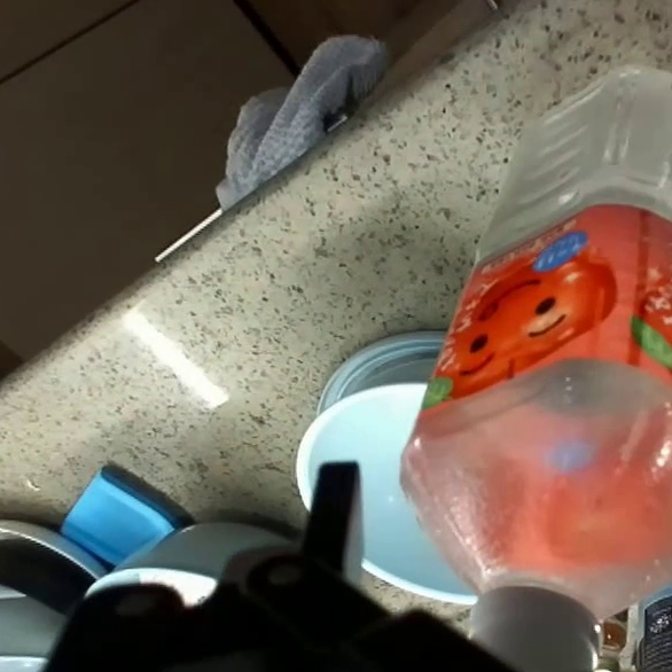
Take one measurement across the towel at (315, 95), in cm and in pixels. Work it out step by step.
True size ≈ 13.8 cm
Edge pixels: (226, 166), (381, 44)
Apparent size = √((381 − 226)² + (166 − 44)²) = 197 px
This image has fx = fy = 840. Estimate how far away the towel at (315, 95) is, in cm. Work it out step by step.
Distance from the camera = focal length × true size ÷ apparent size = 840 × 13.8 ÷ 197 = 58.8 cm
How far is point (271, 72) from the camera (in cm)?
118.3
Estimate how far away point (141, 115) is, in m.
0.94
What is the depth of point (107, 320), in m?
0.58
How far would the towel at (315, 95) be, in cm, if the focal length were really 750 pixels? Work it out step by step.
Distance from the camera = focal length × true size ÷ apparent size = 750 × 13.8 ÷ 197 = 52.5 cm
